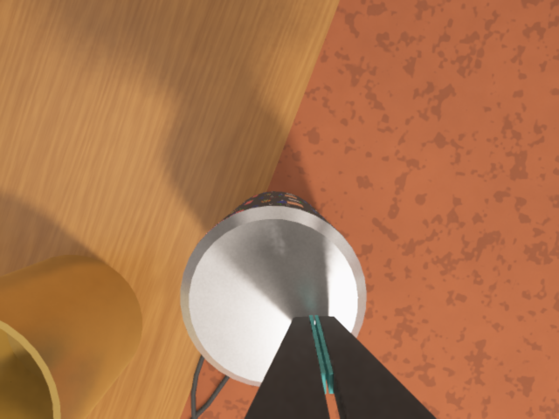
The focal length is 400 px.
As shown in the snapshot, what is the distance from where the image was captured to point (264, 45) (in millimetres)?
248

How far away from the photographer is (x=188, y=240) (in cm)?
25.8

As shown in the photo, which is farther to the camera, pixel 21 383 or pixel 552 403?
pixel 552 403

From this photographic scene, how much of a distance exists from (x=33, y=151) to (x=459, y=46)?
0.276 metres

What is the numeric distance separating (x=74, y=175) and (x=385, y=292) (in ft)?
0.704

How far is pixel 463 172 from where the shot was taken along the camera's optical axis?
25.6 centimetres

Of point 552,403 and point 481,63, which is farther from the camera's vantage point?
point 552,403

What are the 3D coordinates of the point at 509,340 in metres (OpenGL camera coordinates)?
(0.153, -0.087, -0.266)

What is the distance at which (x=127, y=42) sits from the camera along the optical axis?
24.7 cm

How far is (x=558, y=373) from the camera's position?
0.268 metres

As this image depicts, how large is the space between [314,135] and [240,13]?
3.45 inches

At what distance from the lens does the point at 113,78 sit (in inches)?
9.81

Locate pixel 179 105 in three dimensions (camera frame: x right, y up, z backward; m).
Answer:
(-0.063, 0.066, -0.251)

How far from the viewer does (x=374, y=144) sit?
0.254 m

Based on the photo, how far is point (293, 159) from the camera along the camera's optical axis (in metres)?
0.254

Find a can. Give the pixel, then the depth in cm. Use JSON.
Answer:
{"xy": [266, 282], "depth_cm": 13.7}

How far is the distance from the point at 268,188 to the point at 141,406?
170mm
